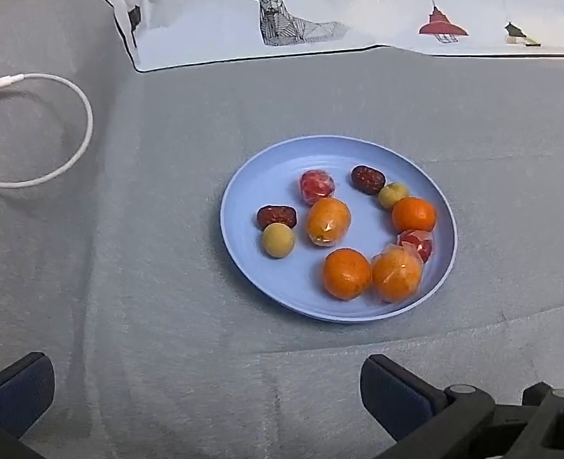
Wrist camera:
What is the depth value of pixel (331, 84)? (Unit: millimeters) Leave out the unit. 544
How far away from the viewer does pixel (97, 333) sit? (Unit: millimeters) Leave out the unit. 332
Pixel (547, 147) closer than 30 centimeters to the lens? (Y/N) N
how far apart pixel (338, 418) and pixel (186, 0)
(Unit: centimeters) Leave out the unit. 56.6
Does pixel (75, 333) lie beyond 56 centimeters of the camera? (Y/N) N
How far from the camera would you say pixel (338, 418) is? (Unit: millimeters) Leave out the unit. 304
